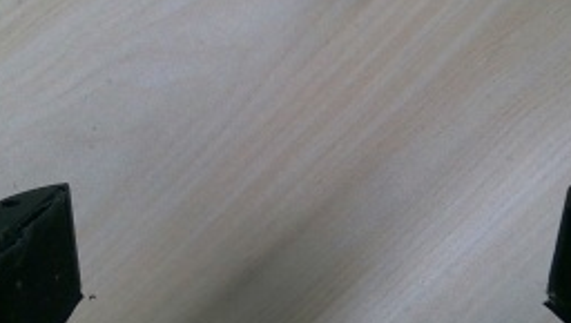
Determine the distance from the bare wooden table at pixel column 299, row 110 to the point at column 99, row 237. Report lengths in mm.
Close to 74 millimeters.

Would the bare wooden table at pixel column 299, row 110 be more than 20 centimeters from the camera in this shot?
no

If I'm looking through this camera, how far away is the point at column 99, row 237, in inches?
About 5.7 inches from the camera.

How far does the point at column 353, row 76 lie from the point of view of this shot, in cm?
Around 16.1 centimeters.

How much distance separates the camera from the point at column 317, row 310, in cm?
Its depth is about 14.8 centimeters.

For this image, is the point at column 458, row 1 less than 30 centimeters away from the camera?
yes

